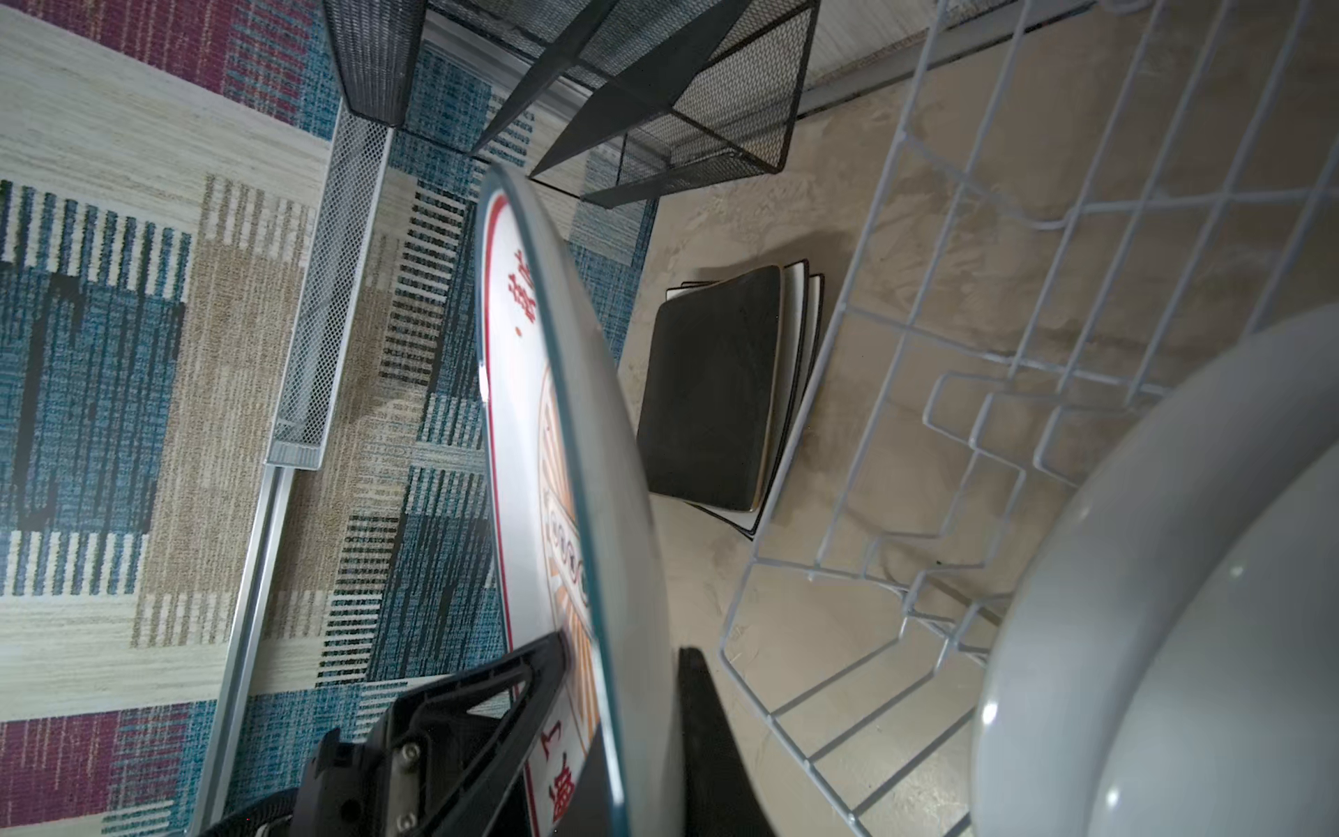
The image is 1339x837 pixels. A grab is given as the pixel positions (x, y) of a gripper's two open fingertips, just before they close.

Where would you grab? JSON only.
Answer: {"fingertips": [[924, 215], [980, 123]]}

